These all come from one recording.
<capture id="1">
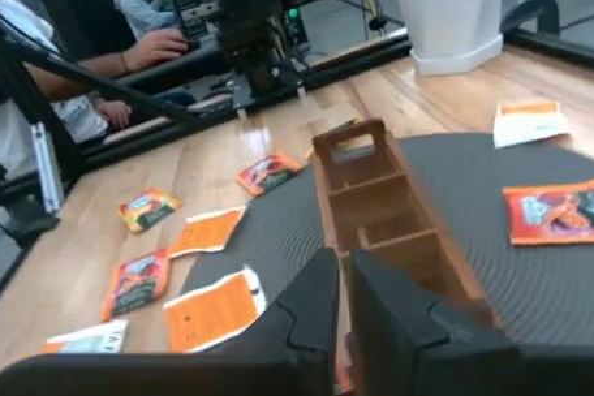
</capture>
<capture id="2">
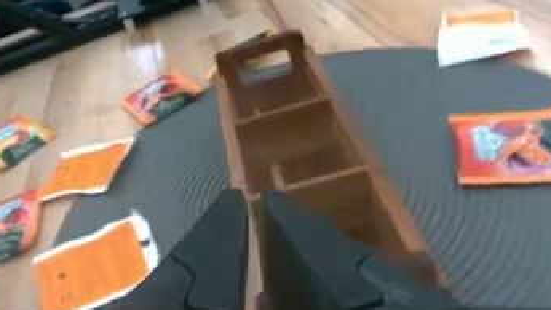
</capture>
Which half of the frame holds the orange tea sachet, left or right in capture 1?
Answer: right
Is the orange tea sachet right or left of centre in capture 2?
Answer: right
